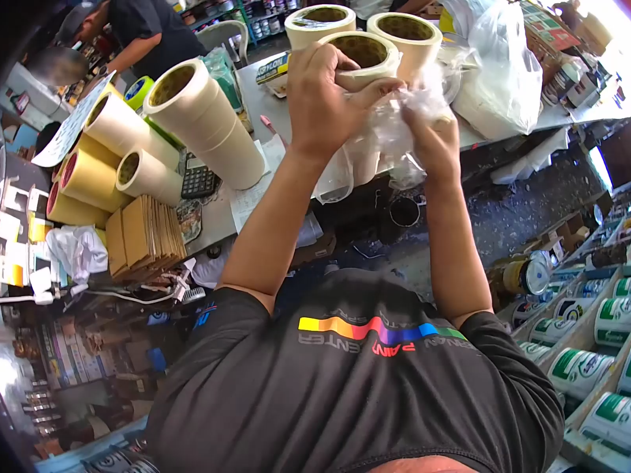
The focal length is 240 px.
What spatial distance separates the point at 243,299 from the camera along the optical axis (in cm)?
29.2

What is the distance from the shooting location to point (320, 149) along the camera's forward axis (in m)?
0.242

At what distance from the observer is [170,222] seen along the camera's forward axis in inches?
19.46

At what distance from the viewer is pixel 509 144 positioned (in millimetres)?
690

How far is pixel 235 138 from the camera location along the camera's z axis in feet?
1.292

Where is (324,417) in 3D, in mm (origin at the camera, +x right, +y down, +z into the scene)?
(4, 133, 142)

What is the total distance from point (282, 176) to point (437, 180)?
7.02 inches

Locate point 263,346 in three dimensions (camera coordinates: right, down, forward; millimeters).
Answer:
(-52, 105, 211)

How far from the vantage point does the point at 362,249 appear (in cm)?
142.4

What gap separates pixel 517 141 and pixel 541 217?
1.139 metres

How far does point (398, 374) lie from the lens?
191 mm

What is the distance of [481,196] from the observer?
4.499 ft

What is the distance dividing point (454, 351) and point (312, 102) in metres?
0.291

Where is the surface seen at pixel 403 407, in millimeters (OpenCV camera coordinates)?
(69, 139, 151)

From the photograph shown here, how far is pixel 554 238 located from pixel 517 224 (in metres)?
0.393

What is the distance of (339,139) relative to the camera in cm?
23.3

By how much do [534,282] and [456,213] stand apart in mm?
906
